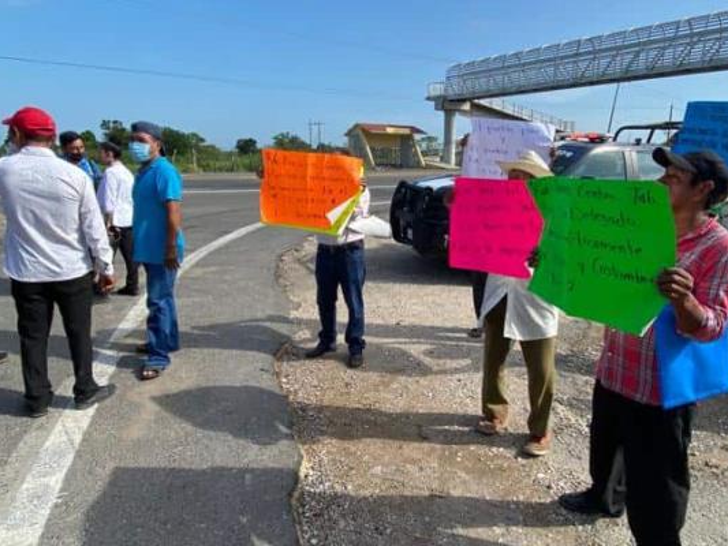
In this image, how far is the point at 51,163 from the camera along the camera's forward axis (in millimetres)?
3260

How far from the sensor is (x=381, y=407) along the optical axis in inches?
141

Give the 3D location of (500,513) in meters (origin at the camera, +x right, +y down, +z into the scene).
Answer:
(0.64, 1.12, 2.54)

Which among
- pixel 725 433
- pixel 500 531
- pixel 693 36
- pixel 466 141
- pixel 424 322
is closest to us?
pixel 500 531

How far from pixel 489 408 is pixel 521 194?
136cm

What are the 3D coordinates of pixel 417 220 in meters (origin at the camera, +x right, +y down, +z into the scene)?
(0.68, -0.66, 6.92)

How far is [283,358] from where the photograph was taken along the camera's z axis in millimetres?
4408

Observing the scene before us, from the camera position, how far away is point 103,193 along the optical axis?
580 cm

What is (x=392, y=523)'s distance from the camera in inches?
97.0

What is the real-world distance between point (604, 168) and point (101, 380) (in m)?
5.44

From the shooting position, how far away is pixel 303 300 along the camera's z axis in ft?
19.8

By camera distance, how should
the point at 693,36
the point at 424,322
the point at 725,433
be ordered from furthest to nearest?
1. the point at 693,36
2. the point at 424,322
3. the point at 725,433

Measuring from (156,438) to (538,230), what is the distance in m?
2.33

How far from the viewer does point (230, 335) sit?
4.87 m

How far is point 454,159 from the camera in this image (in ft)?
171

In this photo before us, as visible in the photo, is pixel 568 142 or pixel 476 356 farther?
pixel 568 142

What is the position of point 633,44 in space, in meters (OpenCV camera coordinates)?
(17.28, -14.66, 34.77)

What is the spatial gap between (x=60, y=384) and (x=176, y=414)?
101 cm

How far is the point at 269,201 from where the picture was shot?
415 centimetres

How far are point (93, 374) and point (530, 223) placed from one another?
3.19m

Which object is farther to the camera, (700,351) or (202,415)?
(202,415)

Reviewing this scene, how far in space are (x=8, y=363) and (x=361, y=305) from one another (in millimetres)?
2601

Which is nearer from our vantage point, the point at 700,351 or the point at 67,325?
the point at 700,351
